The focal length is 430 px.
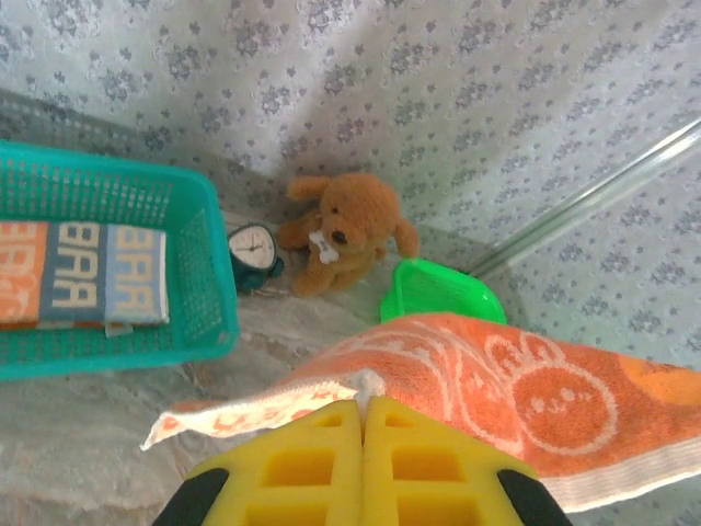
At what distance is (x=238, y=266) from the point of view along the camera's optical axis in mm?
625

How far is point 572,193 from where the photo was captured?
2.679 feet

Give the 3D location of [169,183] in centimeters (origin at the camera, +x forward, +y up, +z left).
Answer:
(57.2, 10.7, 25.0)

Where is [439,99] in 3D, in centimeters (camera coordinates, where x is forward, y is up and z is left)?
(59.0, 22.6, -11.6)

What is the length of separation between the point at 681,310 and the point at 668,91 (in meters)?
0.334

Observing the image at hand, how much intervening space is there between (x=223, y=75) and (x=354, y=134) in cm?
19.5

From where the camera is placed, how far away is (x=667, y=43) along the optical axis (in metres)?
0.558

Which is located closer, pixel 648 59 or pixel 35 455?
pixel 35 455

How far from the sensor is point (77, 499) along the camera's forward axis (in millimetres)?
433

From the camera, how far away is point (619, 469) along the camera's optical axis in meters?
0.162

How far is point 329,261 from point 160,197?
256mm

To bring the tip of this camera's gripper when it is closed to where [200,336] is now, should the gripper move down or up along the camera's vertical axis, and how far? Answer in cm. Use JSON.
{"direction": "down", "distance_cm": 5.7}

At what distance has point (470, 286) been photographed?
831mm

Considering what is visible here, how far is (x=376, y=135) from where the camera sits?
63.3 centimetres

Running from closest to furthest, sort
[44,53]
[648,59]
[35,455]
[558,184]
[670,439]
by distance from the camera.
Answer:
[670,439], [35,455], [44,53], [648,59], [558,184]

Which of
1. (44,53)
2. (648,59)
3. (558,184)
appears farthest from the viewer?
(558,184)

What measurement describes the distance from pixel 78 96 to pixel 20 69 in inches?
2.26

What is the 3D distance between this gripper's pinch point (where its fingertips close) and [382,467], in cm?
2.9

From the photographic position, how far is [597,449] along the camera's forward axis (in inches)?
6.49

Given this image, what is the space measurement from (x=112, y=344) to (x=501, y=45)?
1.977 ft

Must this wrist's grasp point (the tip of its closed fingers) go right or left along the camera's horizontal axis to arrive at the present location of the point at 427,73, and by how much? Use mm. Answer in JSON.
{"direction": "right", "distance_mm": 92}

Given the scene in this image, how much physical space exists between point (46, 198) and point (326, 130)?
366mm

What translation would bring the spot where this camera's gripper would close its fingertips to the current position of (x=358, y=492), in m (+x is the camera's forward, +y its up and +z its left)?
(-0.034, 0.004, 0.001)

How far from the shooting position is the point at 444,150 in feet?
2.228

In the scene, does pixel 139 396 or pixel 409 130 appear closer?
pixel 139 396

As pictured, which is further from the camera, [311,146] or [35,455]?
[311,146]

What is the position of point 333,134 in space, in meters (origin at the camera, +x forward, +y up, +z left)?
(0.621, 0.187, 0.032)
